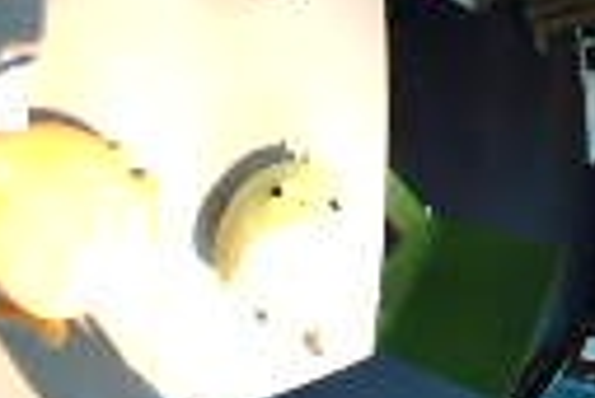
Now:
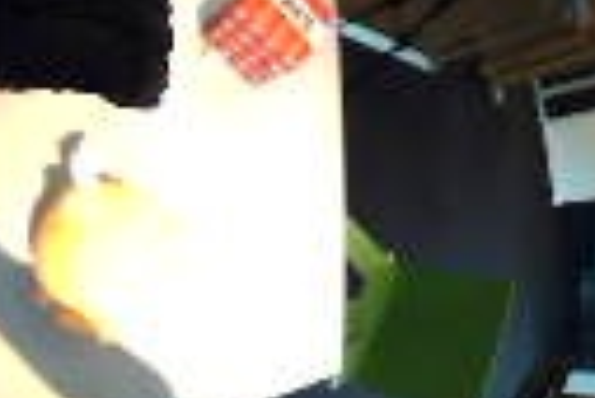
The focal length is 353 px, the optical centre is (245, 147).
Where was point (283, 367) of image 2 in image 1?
[301, 361]
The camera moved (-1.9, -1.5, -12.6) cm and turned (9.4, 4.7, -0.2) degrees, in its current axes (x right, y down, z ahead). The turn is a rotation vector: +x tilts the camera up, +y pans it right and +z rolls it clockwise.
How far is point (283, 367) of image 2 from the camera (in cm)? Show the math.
In image 1: (301, 361)
Lens distortion: too large to triangulate
Depth ≈ 42.7 cm
